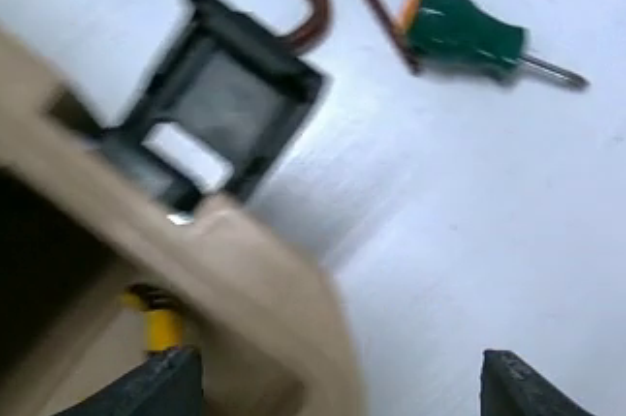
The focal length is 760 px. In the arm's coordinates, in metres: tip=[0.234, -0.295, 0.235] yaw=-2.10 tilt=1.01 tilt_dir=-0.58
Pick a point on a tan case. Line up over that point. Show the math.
Tan case: pixel (274, 302)
Where the gripper would land: (329, 367)
Gap right in the image ≈ -0.015 m
Gap up in the image ≈ 0.016 m
Image right, in the arm's axes = (cos(yaw), sin(yaw)) = (cos(-2.10), sin(-2.10)) = (-0.505, -0.863)
Image up, in the arm's axes = (-sin(yaw), cos(yaw)) = (0.863, -0.505)
Move = gap right * image right + gap up * image up = -0.015 * (-0.505, -0.863) + 0.016 * (0.863, -0.505) = (0.021, 0.005) m
New position = tip + move = (0.234, -0.295) + (0.021, 0.005) = (0.255, -0.290) m
Distance to move = sqrt(0.021^2 + 0.005^2) = 0.022 m
Lined up already (within 0.02 m)? 0.022 >= 0.02, so no
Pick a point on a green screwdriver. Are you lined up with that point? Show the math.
Green screwdriver: pixel (469, 31)
Where the gripper would land: (329, 367)
Gap right in the image ≈ 0.069 m
Gap up in the image ≈ 0.159 m
Image right, in the arm's axes = (cos(yaw), sin(yaw)) = (cos(-2.10), sin(-2.10)) = (-0.505, -0.863)
Image up, in the arm's axes = (-sin(yaw), cos(yaw)) = (0.863, -0.505)
Move = gap right * image right + gap up * image up = 0.069 * (-0.505, -0.863) + 0.159 * (0.863, -0.505) = (0.102, -0.140) m
New position = tip + move = (0.234, -0.295) + (0.102, -0.140) = (0.336, -0.435) m
Distance to move = sqrt(0.102^2 + (-0.140)^2) = 0.173 m
Lined up (within 0.02 m)? 0.173 >= 0.02, so no
